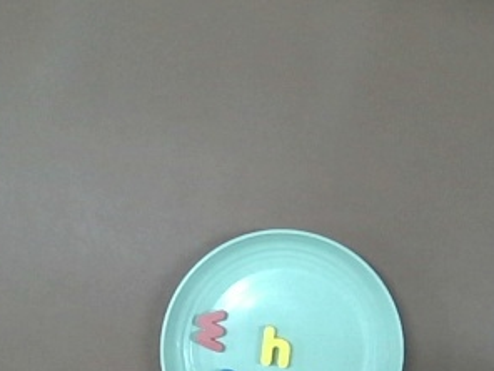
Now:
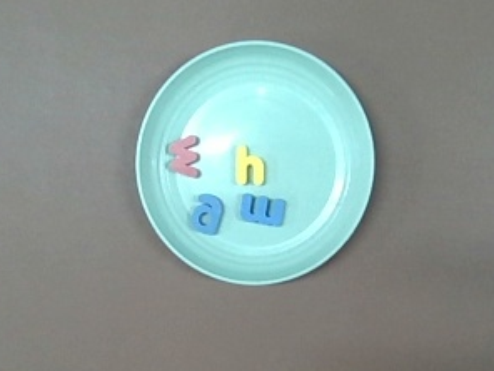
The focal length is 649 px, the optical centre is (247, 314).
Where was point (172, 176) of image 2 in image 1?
[196, 347]
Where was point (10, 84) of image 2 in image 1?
[46, 238]
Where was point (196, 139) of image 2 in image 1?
[224, 314]
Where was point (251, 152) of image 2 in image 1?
[278, 334]
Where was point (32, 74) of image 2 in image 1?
[69, 231]
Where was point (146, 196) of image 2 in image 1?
[166, 363]
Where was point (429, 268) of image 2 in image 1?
out of view
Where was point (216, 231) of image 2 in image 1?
out of view
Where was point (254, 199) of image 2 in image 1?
out of view
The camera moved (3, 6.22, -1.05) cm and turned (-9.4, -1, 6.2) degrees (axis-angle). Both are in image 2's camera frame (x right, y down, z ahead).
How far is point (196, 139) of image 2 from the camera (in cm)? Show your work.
Match in image 1: (224, 314)
Lens distortion: small
With the camera's turn undone = (224, 314) rotated by (9.4, 1, -6.2) degrees = (229, 209)
Parallax in y = 209 - 139 = 70 px
Pixels from centre = 209 - 314 = -105 px
Depth = (focal length * move down - pixels from centre * move ahead) / parallax = (649 * 6.22 - (-105) * (-1.05)) / 70 = (4036.78 - 110.25) / 70 = 3926.53 / 70 = 56.1 cm
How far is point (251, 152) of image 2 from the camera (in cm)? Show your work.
Match in image 1: (278, 334)
Lens distortion: small
With the camera's turn undone = (278, 334) rotated by (9.4, 1, -6.2) degrees = (286, 223)
Parallax in y = 223 - 152 = 71 px
Pixels from centre = 223 - 314 = -91 px
Depth = (focal length * move down - pixels from centre * move ahead) / parallax = (649 * 6.22 - (-91) * (-1.05)) / 71 = (4036.78 - 95.55) / 71 = 3941.23 / 71 = 55.5 cm
